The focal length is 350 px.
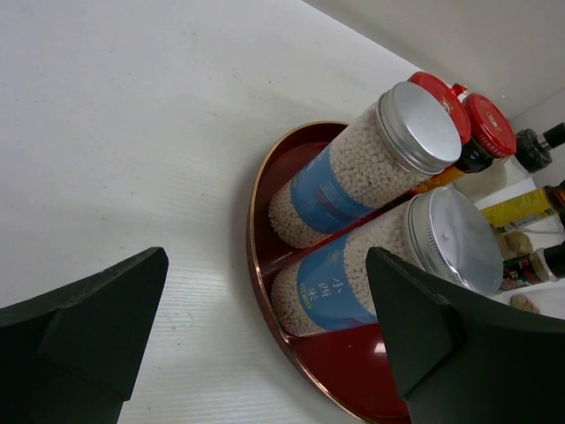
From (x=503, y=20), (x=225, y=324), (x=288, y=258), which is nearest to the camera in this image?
(x=225, y=324)

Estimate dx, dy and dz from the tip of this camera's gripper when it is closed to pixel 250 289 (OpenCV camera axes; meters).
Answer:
(-0.015, 0.040, 0.119)

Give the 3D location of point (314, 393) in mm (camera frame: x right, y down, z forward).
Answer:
(29, 134, 261)

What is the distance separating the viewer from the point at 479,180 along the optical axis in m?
0.487

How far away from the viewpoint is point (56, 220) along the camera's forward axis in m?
0.218

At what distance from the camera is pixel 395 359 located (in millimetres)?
116

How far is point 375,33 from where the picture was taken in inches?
23.21

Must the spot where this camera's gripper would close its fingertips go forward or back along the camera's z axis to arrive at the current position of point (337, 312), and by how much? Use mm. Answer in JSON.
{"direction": "forward", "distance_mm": 63}

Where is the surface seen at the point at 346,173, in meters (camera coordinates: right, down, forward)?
(0.045, -0.028, 0.221)

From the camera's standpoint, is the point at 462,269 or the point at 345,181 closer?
the point at 462,269

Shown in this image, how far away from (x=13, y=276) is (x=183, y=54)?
246mm

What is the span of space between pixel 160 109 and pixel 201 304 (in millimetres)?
169

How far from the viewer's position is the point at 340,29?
52.9cm

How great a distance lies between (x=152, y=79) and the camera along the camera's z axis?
303 millimetres

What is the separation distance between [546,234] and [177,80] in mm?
676

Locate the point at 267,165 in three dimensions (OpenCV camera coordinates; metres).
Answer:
(-0.007, -0.046, 0.311)

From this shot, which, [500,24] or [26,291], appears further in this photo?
[500,24]

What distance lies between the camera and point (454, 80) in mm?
706

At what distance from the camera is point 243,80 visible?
364mm

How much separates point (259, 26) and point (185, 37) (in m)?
0.115

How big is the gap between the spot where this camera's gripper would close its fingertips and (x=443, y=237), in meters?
0.082

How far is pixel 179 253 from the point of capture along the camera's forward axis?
0.251 metres

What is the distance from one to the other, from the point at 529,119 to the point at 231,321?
34.83 inches

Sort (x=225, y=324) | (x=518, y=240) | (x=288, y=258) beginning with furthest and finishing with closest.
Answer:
1. (x=518, y=240)
2. (x=288, y=258)
3. (x=225, y=324)

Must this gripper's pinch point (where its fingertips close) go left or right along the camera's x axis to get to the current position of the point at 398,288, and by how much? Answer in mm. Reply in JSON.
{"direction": "right", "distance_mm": 45}

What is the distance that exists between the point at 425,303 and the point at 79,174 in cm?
23.5

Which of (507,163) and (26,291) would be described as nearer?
(26,291)
